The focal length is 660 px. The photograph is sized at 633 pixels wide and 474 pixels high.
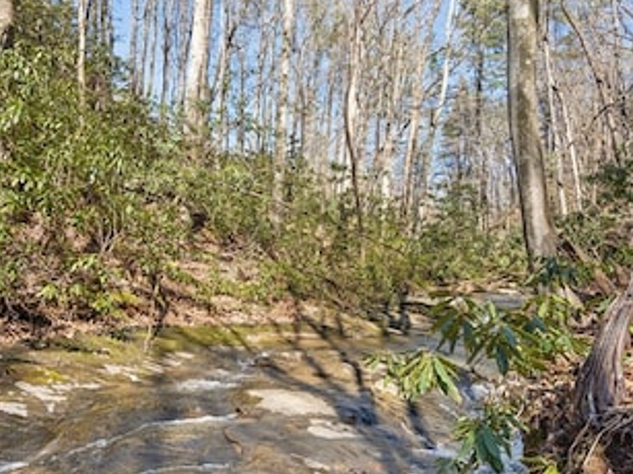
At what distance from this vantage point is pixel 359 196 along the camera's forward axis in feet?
43.3

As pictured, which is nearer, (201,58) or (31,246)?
(31,246)

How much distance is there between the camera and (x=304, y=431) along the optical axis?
5.78 metres

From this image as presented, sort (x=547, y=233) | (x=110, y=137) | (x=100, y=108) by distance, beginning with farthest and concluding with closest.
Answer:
(x=100, y=108), (x=110, y=137), (x=547, y=233)

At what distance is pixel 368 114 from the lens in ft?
83.7

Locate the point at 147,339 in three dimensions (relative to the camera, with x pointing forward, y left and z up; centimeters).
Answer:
(793, 208, -126)

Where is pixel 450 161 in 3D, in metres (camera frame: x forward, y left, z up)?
(44.21, -8.78, 4.88)

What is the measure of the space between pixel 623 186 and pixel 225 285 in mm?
7709

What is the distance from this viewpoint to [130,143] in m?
9.67

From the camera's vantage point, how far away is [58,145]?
301 inches

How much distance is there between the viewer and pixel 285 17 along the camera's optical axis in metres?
13.0

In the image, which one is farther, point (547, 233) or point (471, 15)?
point (471, 15)

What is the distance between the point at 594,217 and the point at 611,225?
55 centimetres

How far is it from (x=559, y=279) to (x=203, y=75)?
28.1 ft

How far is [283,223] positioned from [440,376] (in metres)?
9.04

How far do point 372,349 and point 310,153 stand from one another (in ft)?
83.2

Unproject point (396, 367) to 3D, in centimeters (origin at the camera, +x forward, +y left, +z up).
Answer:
(316, -38, -64)

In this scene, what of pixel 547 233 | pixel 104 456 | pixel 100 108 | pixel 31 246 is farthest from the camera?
pixel 100 108

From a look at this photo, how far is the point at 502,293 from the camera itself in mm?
15957

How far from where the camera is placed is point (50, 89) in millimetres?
8265

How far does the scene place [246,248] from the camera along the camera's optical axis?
11514mm

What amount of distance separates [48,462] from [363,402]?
10.9ft

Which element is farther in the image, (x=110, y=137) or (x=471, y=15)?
(x=471, y=15)
